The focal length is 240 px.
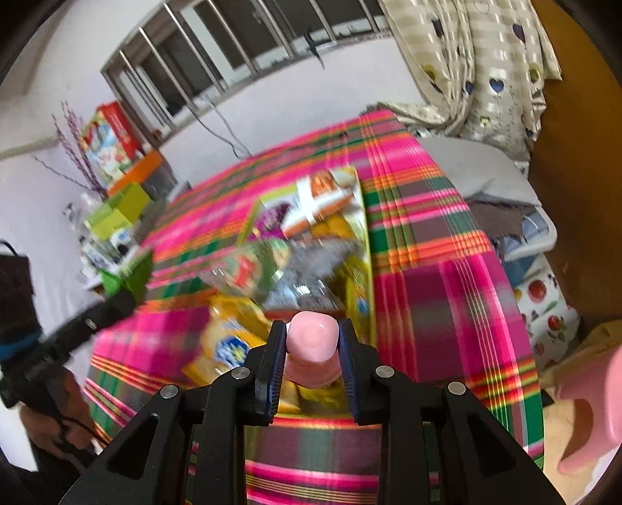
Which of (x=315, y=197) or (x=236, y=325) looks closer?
(x=236, y=325)

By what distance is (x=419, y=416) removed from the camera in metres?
0.052

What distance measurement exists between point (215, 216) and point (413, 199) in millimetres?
372

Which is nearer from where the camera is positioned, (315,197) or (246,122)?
(315,197)

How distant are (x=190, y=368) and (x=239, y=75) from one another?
915 mm

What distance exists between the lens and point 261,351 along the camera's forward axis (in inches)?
3.64

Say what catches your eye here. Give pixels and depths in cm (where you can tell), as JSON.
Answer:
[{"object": "yellow packet", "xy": [229, 346], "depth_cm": 16.2}, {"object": "pink stool", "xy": [603, 409]}, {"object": "pink jelly cup", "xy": [311, 342], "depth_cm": 11.4}, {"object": "green bag", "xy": [126, 274], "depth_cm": 14.2}]

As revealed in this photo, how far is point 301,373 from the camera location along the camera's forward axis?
0.400 ft

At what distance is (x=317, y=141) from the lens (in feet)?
1.623

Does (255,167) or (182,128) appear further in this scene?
(182,128)

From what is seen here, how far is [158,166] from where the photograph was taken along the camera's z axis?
31.74 inches

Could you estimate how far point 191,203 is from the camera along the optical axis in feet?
1.974

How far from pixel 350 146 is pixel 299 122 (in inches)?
16.07

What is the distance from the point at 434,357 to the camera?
0.147 metres

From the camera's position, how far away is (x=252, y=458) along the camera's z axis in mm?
146

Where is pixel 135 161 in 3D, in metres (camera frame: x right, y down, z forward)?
(-0.703, -0.413, 0.703)

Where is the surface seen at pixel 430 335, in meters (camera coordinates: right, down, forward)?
(0.091, 0.053, 0.159)

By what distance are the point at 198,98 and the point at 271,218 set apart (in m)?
0.797
